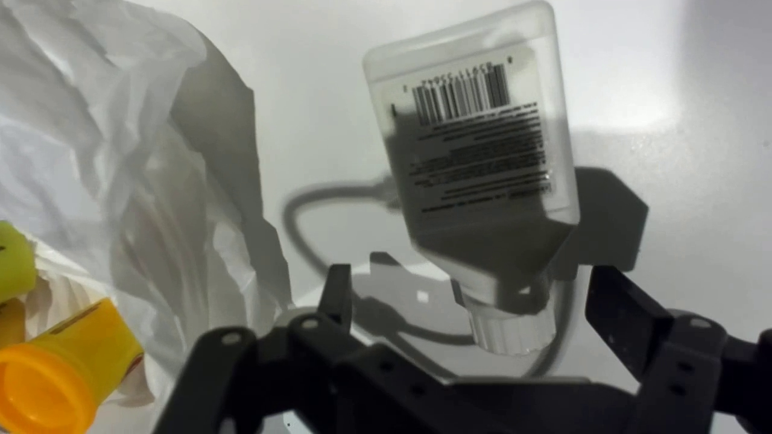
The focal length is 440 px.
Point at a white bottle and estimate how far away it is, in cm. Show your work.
Position in the image: (465, 82)
Endpoints: (403, 211), (572, 165)
Span in the image = sqrt((572 - 403)^2 + (211 - 165)^2) = 175 px
Real span: about 5.4 cm
Distance = focal length * real span / span in the image = 440 * 5.4 / 175 = 13.6 cm
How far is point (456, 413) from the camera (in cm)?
7.6
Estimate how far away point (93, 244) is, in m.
0.129
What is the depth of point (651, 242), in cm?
17.2
